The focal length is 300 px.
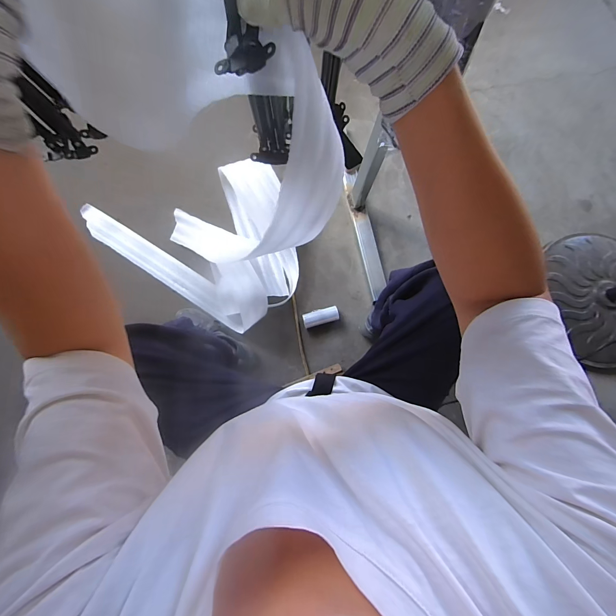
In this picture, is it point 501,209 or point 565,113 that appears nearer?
point 501,209

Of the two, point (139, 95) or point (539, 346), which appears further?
point (539, 346)

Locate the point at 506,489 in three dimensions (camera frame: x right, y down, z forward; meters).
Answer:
(0.117, 0.107, 0.179)

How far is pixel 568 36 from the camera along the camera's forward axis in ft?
3.48

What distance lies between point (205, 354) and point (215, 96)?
493 mm

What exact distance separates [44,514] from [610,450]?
316 mm

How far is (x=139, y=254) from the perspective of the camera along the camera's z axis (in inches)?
36.58

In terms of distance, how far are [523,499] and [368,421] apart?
0.11m

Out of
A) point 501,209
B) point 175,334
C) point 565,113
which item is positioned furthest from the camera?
point 565,113

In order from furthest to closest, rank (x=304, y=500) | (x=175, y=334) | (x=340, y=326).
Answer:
1. (x=340, y=326)
2. (x=175, y=334)
3. (x=304, y=500)

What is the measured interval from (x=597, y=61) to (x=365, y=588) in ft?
5.76

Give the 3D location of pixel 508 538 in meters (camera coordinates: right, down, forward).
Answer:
(0.106, 0.121, 0.160)

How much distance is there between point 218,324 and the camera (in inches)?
34.65

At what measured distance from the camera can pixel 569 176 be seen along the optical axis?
1034mm

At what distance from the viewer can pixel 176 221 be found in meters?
0.94

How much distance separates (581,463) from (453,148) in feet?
0.63

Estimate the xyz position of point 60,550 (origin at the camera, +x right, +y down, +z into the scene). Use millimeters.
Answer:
(-132, 129, 162)

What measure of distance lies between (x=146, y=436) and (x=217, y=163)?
850 mm

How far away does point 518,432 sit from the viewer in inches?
7.29

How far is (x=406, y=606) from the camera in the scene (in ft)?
0.47

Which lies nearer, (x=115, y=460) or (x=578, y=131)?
(x=115, y=460)

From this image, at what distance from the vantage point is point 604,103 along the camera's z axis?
1115 mm

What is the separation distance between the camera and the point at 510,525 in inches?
6.45
